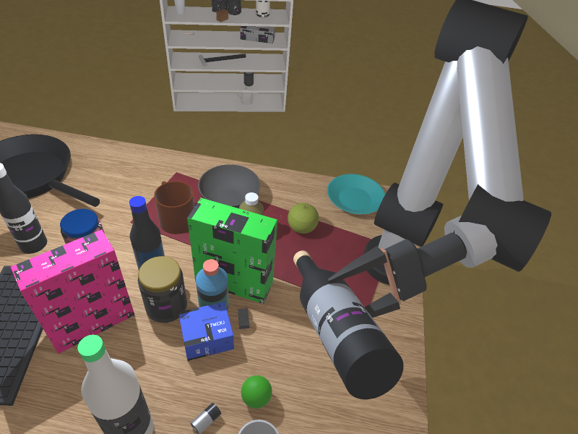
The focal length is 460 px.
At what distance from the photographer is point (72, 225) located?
0.997 m

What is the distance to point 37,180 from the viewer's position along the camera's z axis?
3.992 ft

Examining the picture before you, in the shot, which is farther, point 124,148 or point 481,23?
point 124,148

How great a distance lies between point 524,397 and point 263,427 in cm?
154.2

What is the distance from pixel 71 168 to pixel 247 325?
2.288ft

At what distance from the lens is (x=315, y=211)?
3.689 ft

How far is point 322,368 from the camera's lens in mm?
913

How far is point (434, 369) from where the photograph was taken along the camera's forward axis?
1.916 m

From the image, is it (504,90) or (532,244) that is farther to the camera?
(504,90)

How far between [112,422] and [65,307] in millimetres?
245

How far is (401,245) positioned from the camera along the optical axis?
678 mm

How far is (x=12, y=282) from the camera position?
983 mm

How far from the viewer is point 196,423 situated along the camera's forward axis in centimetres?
79.9

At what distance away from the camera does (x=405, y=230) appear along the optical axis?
37.31 inches

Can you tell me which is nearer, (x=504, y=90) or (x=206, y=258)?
(x=504, y=90)

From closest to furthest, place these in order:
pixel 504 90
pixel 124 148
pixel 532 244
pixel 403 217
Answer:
pixel 532 244, pixel 504 90, pixel 403 217, pixel 124 148

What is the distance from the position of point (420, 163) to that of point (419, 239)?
0.162 metres

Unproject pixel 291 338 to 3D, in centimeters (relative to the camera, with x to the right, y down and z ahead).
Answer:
(0.5, 25.2, 95.3)

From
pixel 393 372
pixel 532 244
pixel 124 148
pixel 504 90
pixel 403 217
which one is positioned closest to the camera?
pixel 393 372

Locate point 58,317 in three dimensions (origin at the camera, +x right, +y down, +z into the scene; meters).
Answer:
(-0.416, 0.182, 0.834)

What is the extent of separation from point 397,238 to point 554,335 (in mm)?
1529

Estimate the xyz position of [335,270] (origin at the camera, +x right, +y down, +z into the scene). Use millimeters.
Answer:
(109, 126, 1081)

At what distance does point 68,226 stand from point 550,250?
2354 mm
